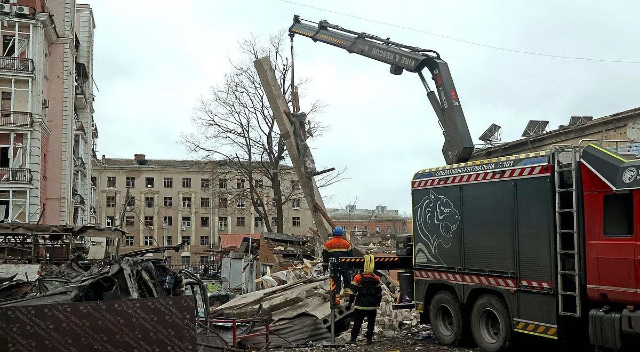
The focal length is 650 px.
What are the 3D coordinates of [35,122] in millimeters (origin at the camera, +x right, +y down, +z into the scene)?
(-14231, -2654, 32312)

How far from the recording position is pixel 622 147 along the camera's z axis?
889 centimetres

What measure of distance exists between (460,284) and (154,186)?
67.1m

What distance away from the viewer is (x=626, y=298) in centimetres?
798

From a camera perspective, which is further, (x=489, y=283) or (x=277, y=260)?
(x=277, y=260)

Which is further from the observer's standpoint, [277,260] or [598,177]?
[277,260]

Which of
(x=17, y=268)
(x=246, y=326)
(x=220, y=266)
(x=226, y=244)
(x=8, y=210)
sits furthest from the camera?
(x=226, y=244)

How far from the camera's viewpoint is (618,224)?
8.19 m

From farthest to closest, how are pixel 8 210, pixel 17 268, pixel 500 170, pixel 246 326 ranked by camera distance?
pixel 8 210 > pixel 17 268 > pixel 246 326 > pixel 500 170

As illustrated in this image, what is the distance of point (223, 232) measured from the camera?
244 ft

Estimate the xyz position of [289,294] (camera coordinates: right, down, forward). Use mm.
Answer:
(-657, 2543, 13844)

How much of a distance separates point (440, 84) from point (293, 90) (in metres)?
6.80

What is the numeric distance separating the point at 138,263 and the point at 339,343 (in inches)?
151

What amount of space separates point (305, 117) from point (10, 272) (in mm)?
10362

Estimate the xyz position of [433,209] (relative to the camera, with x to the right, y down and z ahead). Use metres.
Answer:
(2.00, 0.60, 11.37)

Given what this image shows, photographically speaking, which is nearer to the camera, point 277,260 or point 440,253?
point 440,253

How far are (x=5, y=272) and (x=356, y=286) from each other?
13.1m

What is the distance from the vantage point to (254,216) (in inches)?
2936

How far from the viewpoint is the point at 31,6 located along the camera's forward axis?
34344 mm

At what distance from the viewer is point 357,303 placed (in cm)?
1153

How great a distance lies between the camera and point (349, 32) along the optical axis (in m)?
18.4

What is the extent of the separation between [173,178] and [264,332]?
65531 millimetres

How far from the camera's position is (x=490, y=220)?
9977 millimetres
